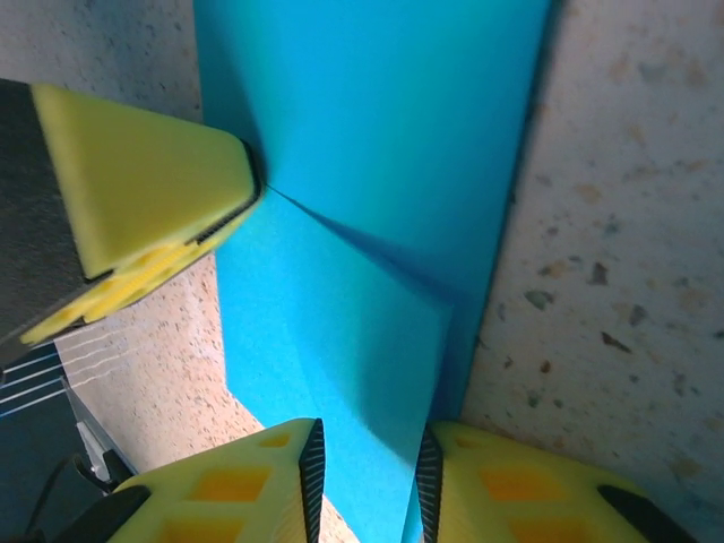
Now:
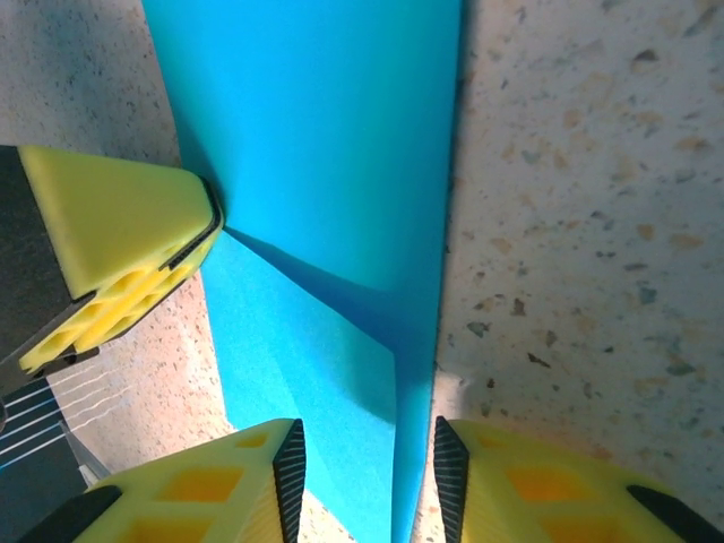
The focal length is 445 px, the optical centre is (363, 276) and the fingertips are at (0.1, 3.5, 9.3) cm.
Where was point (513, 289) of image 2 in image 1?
[594, 250]
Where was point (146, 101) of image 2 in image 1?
[167, 23]
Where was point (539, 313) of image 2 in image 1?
[626, 283]
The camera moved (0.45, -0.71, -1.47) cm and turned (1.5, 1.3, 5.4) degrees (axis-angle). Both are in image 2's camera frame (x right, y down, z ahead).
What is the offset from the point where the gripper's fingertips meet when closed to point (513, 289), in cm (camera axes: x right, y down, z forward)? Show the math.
Match in image 1: (594, 250)
Lens distortion: small
Corrected for the turn = (594, 250) rotated by (-1.5, -1.3, -5.4) degrees = (578, 241)
Disparity in x = 578 - 513 = 65 px
Pixels from centre = 578 - 363 = 215 px
Depth = (focal length * move right - pixels from centre * move ahead) / disparity = (445 * 0.45 - 215 * (-1.47)) / 65 = (200.25 - (-316.05)) / 65 = 516.3 / 65 = 7.9 cm
Right of the camera = (x - centre x) * depth / focal length = (513 - 363) * 7.9 / 445 = 2.7 cm
Down from the camera = (y - centre y) * depth / focal length = (289 - 276) * 7.9 / 445 = 0.2 cm
From the fingertips = (right, down, depth) - fingertips = (2.7, 0.2, 7.9) - (0.1, 3.5, 9.3) = (2.6, -3.3, -1.4) cm
Between the fingers? no
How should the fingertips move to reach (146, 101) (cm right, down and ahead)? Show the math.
Match in image 1: (167, 23)
Lens distortion: small
Corrected for the turn = (167, 23) rotated by (-1.5, -1.3, -5.4) degrees = (135, 55)
Disparity in y = 55 - 101 = -46 px
Pixels from centre = 55 - 276 = -221 px
Depth = (focal length * move down - pixels from centre * move ahead) / disparity = (445 * (-0.71) - (-221) * (-1.47)) / (-46) = (-315.95 - 324.87) / (-46) = -640.82 / (-46) = 13.9 cm
Right of the camera = (x - centre x) * depth / focal length = (146 - 363) * 13.9 / 445 = -6.8 cm
Down from the camera = (y - centre y) * depth / focal length = (101 - 276) * 13.9 / 445 = -5.5 cm
From the fingertips = (right, down, depth) - fingertips = (-6.8, -5.5, 13.9) - (0.1, 3.5, 9.3) = (-6.9, -9.0, 4.6) cm
Between the fingers? no
